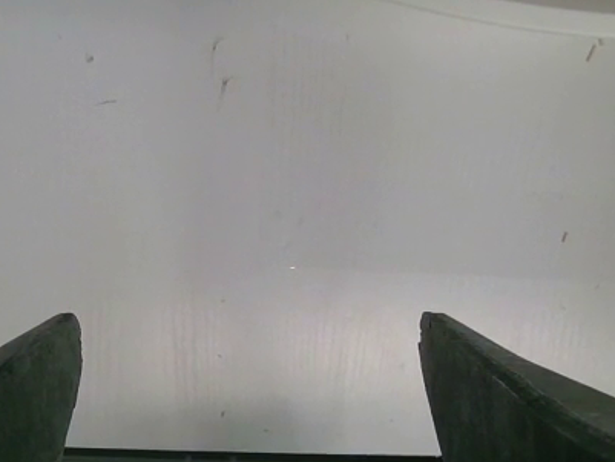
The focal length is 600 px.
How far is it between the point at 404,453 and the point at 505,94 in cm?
20.7

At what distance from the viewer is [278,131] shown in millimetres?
302

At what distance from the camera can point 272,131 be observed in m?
0.30

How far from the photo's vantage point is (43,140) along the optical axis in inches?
11.34

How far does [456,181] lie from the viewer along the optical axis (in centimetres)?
31.9

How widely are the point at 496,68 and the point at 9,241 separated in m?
0.26

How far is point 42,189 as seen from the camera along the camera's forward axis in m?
0.29

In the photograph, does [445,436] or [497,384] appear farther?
[445,436]

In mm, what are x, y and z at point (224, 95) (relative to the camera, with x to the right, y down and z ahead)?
(-41, -66, 295)

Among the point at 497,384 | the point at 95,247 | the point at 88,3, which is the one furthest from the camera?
the point at 95,247

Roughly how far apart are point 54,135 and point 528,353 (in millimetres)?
282

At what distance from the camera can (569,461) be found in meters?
0.08

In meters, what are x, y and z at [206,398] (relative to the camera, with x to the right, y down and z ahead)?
(-0.057, 0.094, 0.328)

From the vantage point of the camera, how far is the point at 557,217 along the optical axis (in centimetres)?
33.0

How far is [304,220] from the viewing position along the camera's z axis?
1.028 ft

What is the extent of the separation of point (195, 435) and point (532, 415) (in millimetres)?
276

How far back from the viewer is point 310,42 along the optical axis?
294 mm

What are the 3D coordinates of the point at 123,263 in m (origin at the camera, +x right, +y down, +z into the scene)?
(-0.097, 0.017, 0.306)

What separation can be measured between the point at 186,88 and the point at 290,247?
0.10 meters

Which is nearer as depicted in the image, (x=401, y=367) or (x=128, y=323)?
(x=128, y=323)

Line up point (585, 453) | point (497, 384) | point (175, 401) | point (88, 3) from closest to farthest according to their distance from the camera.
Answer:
1. point (585, 453)
2. point (497, 384)
3. point (88, 3)
4. point (175, 401)

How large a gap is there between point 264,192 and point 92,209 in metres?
0.09

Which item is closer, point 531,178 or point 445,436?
point 445,436
